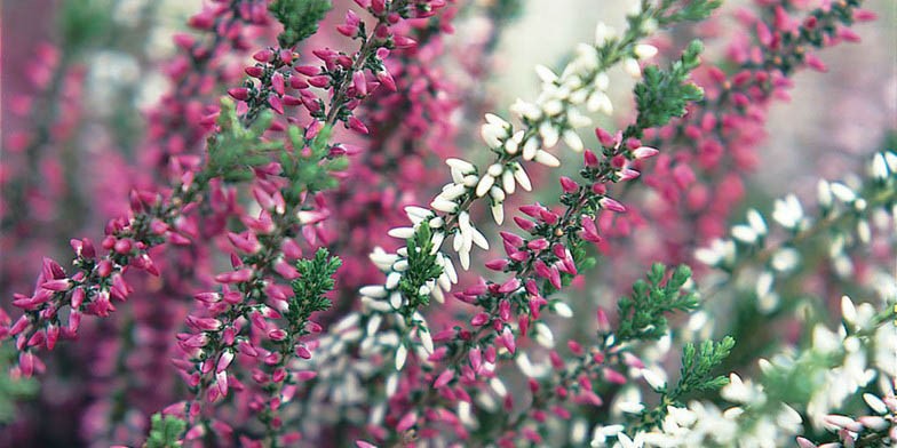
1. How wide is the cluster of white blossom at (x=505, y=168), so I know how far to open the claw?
approximately 12 mm
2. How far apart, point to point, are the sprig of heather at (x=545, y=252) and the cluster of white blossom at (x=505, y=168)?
approximately 16 mm
